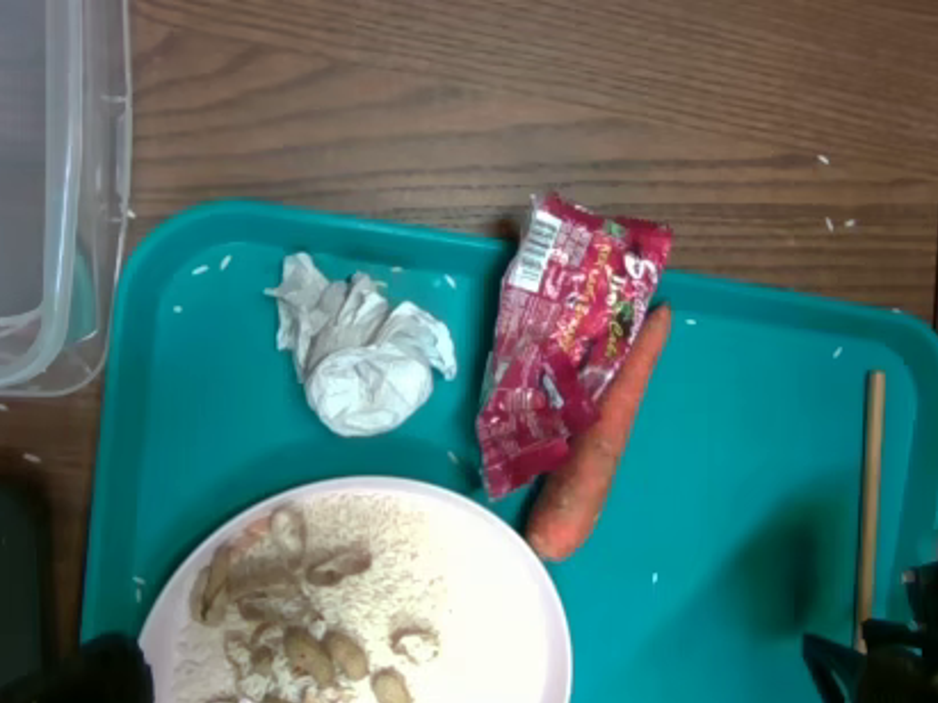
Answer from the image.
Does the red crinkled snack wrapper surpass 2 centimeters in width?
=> yes
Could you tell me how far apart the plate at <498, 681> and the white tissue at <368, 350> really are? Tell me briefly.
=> Somewhere around 16.4 centimeters.
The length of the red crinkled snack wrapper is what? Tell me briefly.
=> It measures roughly 12.7 centimeters.
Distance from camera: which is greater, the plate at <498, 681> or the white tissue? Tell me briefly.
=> The farther one is the plate.
